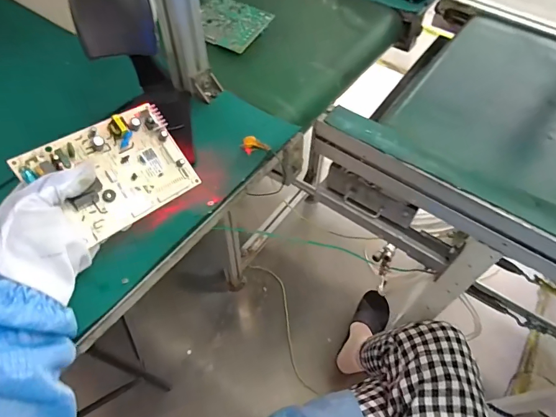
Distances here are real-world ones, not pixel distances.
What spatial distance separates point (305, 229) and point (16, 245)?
102.4 centimetres

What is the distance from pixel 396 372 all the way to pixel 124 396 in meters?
1.246

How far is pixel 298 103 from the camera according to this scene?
1.851 ft

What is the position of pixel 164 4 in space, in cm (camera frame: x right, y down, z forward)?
(-13.9, -25.0, 46.6)

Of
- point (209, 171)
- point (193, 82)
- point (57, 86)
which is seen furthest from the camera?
point (57, 86)

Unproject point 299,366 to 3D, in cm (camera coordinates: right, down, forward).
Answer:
(6.2, 45.8, 105.1)

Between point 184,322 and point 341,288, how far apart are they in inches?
33.60

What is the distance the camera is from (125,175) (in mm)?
377

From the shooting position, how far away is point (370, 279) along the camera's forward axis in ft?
4.022

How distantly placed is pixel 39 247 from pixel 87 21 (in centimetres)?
20.7

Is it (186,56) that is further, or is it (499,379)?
(499,379)

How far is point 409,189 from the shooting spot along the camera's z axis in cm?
47.4

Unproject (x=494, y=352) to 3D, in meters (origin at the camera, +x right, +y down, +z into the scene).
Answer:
(0.630, 0.417, 1.030)

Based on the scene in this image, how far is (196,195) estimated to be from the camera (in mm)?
447

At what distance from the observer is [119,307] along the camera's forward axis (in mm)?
375

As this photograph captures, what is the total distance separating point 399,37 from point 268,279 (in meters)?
0.766

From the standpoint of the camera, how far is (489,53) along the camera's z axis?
0.625m

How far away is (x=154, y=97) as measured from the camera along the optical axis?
534 mm

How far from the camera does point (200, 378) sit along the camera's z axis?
3.571ft

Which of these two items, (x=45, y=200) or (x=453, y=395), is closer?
(x=45, y=200)

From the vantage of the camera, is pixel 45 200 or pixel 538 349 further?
pixel 538 349

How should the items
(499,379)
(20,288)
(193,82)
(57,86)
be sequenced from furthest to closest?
(499,379) → (57,86) → (193,82) → (20,288)

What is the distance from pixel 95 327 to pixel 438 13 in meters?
0.789
